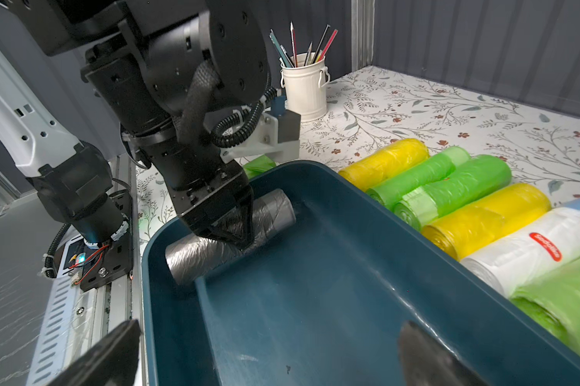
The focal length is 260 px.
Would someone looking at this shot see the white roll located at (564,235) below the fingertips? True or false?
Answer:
False.
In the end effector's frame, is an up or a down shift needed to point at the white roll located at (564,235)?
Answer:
For pointing at the white roll located at (564,235), the required vertical shift in the gripper's own frame is down.
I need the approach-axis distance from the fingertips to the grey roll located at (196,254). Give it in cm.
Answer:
Approx. 15.3 cm.
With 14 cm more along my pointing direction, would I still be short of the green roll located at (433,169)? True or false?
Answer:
true
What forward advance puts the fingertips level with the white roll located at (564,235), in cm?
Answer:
About 13.8 cm along the axis.
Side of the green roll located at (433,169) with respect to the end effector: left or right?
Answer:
Pretty sure it's right.
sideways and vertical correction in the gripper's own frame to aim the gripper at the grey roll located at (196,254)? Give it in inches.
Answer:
The sideways and vertical offset from the gripper's axis to the grey roll located at (196,254) is 3.2 in to the left and 3.7 in down.
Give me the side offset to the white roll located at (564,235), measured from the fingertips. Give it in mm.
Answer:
For the white roll located at (564,235): 272 mm to the right.
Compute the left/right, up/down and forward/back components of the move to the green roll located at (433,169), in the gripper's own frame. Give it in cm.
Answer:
Measured from the fingertips in the tool frame, the green roll located at (433,169) lies 21.4 cm to the right, 4.6 cm down and 26.1 cm forward.
